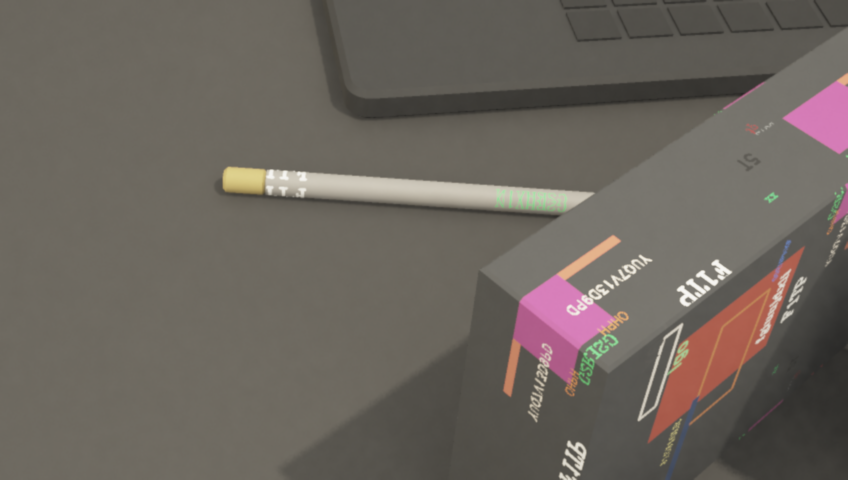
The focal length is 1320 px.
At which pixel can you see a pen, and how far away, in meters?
(400, 191), 0.409 meters

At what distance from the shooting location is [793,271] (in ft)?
0.994

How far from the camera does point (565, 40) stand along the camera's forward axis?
18.14 inches

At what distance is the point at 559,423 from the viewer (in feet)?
0.902

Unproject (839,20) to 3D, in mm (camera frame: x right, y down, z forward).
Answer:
(150, -79, 479)

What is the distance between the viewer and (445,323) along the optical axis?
1.251 feet

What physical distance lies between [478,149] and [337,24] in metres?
0.070

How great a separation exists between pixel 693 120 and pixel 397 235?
119mm

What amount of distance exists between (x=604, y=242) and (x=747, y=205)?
35 millimetres

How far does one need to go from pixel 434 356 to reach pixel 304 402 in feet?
0.130

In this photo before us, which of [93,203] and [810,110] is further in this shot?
[93,203]

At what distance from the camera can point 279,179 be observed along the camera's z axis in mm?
408

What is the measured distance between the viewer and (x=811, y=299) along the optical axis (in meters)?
0.328

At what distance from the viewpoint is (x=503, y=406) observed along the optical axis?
0.289 meters

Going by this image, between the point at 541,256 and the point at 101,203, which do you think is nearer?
the point at 541,256

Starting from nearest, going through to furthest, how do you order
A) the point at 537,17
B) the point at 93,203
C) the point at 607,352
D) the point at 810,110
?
the point at 607,352 < the point at 810,110 < the point at 93,203 < the point at 537,17

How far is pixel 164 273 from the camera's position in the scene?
38.7 cm

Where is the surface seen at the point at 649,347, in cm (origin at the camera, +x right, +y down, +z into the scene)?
(4.5, 2.1, 26.2)
